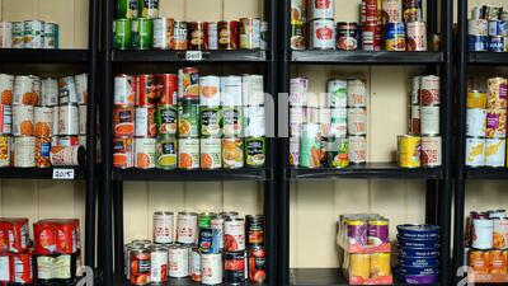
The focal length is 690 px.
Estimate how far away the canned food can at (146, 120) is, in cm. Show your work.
Opposite edges: (145, 105), (145, 137)
Actual size ≈ 15.5 cm
Size in the image = 137 - 105 = 32 px
Depth = focal length × actual size / size in the image = 690 × 15.5 / 32 = 334.2 cm
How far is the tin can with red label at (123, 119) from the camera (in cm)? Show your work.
Opposite edges: (123, 106), (123, 136)
Actual size ≈ 14.7 cm
Size in the image = 136 - 106 = 30 px
Depth = focal length × actual size / size in the image = 690 × 14.7 / 30 = 338.1 cm
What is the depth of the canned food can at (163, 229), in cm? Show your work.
Opposite edges: (163, 211), (163, 244)
Actual size ≈ 16.7 cm
Size in the image = 244 - 211 = 33 px
Depth = focal length × actual size / size in the image = 690 × 16.7 / 33 = 349.2 cm
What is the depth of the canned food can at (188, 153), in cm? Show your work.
Opposite edges: (188, 137), (188, 169)
Actual size ≈ 15.3 cm
Size in the image = 169 - 137 = 32 px
Depth = focal length × actual size / size in the image = 690 × 15.3 / 32 = 329.9 cm
